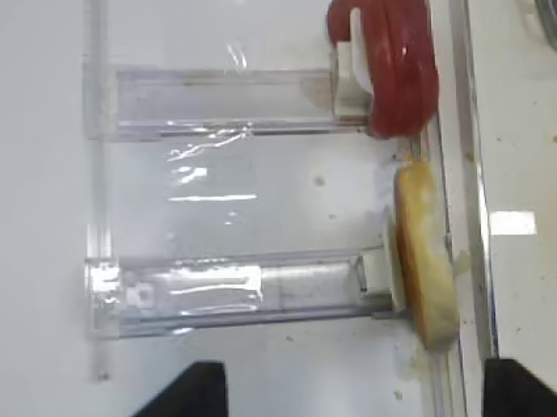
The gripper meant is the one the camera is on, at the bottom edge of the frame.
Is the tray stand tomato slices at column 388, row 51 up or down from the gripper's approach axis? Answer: up
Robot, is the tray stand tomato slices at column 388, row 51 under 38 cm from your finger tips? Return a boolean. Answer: true
